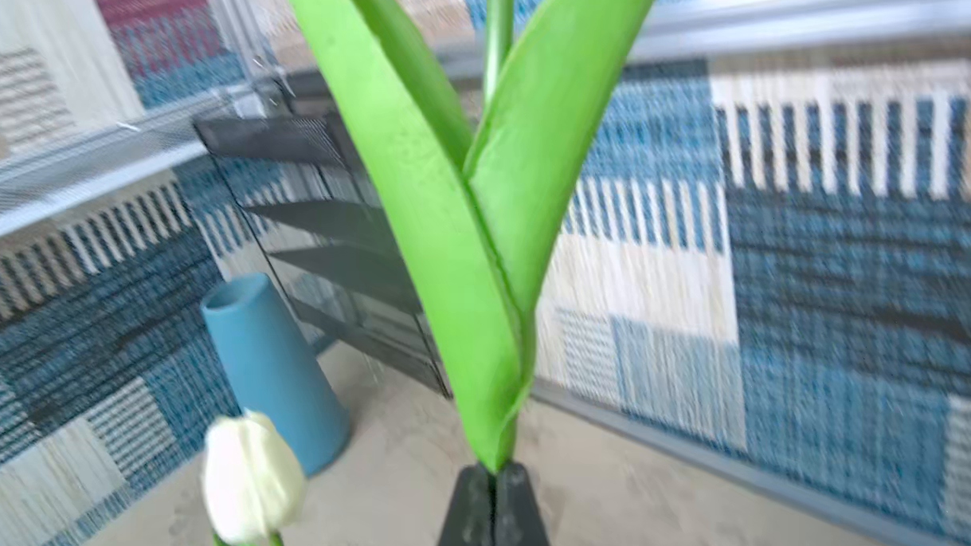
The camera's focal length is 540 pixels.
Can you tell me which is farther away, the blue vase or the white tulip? The blue vase.
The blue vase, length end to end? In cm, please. Approximately 22.6 centimeters.
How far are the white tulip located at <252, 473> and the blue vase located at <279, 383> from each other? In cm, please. Approximately 40.7 centimeters.
